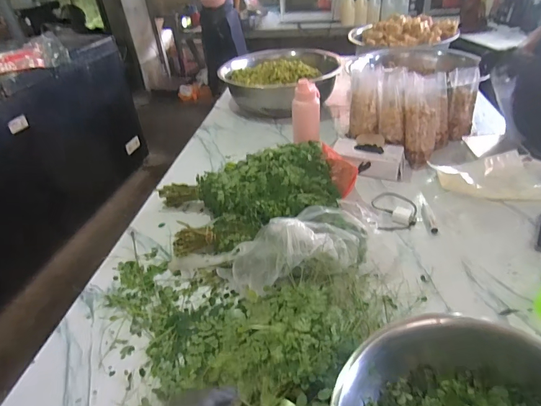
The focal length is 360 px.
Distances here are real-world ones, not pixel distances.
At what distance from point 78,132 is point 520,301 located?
2.210 m

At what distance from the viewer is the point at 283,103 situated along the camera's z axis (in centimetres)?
145.0

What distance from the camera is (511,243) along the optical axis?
85.1 cm

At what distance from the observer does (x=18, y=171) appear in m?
1.803

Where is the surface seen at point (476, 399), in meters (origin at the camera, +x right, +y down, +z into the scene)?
(0.302, 0.288, 0.528)

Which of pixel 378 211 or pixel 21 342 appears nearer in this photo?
pixel 378 211

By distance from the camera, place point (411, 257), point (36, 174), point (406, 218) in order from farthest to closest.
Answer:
point (36, 174) > point (406, 218) > point (411, 257)

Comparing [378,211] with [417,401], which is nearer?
[417,401]

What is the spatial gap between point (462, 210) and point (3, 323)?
6.094 ft

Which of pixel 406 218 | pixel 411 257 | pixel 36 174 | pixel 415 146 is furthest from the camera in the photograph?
pixel 36 174

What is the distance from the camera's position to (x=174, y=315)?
760 millimetres

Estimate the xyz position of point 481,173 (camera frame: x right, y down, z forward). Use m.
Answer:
(0.630, -0.088, 1.074)

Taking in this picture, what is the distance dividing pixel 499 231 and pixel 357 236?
374 millimetres

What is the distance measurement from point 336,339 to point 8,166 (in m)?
1.840

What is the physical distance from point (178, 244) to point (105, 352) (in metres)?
0.276

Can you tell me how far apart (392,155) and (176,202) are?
667 mm

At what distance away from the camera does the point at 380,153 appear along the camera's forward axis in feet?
3.682

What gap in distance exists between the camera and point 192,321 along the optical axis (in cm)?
74.3

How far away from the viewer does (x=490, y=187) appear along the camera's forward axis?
1061 mm

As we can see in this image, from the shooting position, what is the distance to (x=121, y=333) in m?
0.734

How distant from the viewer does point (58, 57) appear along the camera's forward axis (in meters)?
1.879

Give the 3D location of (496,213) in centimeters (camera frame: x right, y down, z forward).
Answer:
(57.7, 2.8, 91.9)
